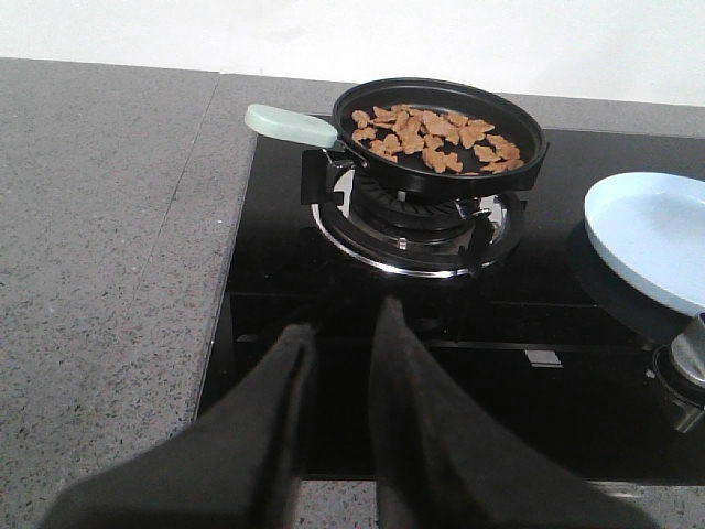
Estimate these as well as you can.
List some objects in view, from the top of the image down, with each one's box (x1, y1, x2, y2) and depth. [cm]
1. black frying pan: [246, 78, 546, 201], 36.3 cm
2. brown food piece: [372, 106, 397, 123], 46.2 cm
3. brown food piece: [351, 110, 371, 129], 45.4 cm
4. brown food piece: [392, 110, 410, 132], 45.2 cm
5. brown food piece: [422, 110, 458, 139], 44.1 cm
6. brown food piece: [445, 112, 469, 127], 47.3 cm
7. brown food piece: [459, 121, 485, 149], 45.3 cm
8. brown food piece: [351, 127, 377, 142], 43.9 cm
9. black gas stove: [200, 129, 705, 485], 40.9 cm
10. brown food piece: [400, 133, 425, 154], 42.5 cm
11. brown food piece: [382, 133, 403, 154], 42.5 cm
12. brown food piece: [487, 134, 520, 161], 43.5 cm
13. brown food piece: [423, 134, 444, 150], 42.7 cm
14. brown food piece: [473, 144, 501, 162], 42.6 cm
15. brown food piece: [422, 148, 446, 173], 40.8 cm
16. brown food piece: [444, 152, 463, 173], 41.0 cm
17. brown food piece: [480, 159, 524, 173], 41.1 cm
18. white plate: [585, 172, 705, 316], 48.0 cm

